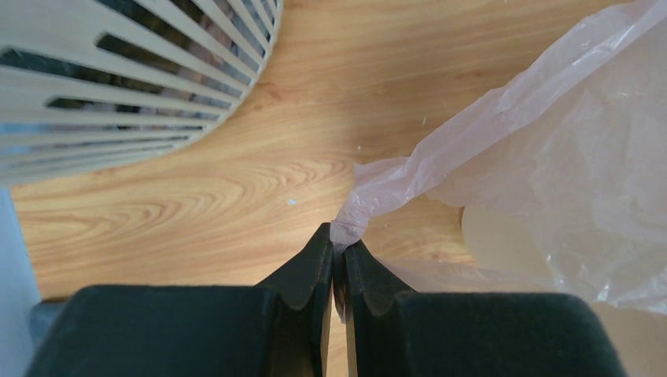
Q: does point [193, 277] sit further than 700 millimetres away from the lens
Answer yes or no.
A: no
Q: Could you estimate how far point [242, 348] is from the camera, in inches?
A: about 1.3 inches
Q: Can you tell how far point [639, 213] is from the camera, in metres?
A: about 0.254 metres
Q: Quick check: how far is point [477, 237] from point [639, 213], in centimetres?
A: about 12.0 centimetres
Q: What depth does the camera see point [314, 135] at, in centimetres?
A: about 32.1 centimetres
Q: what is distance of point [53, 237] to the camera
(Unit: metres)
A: about 0.349 metres
